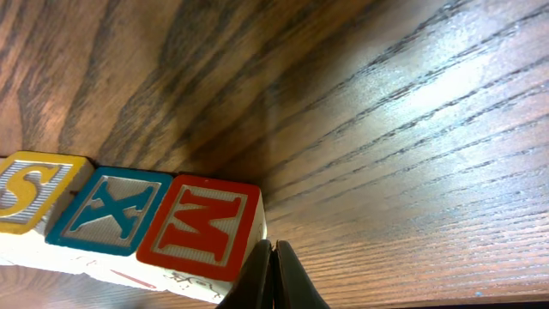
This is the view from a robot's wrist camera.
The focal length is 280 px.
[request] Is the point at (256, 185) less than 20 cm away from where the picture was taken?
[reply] Yes.
